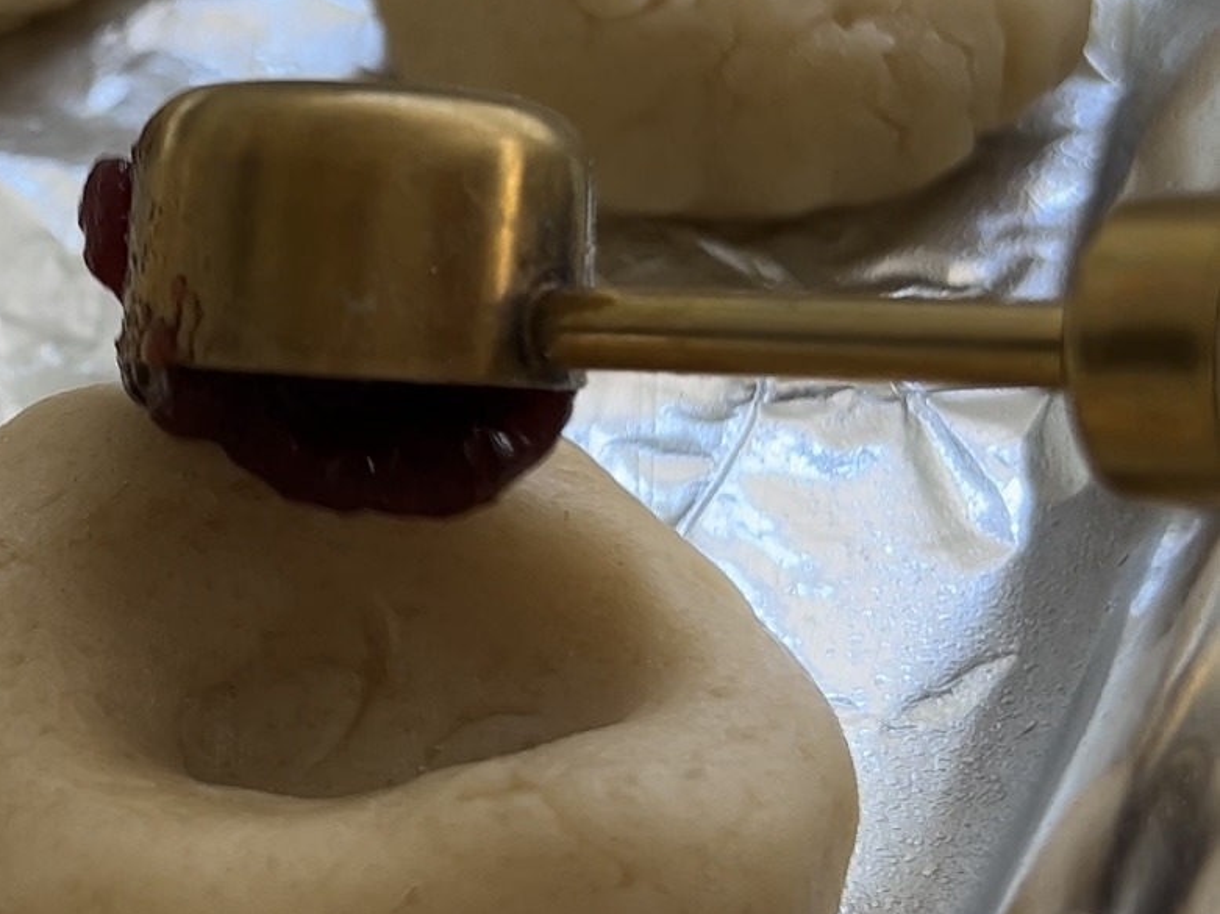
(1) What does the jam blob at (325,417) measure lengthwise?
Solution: 1.9 centimetres
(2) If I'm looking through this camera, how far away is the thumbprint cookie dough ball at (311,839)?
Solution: 17.0 centimetres
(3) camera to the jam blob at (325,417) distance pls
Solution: 17.3 centimetres
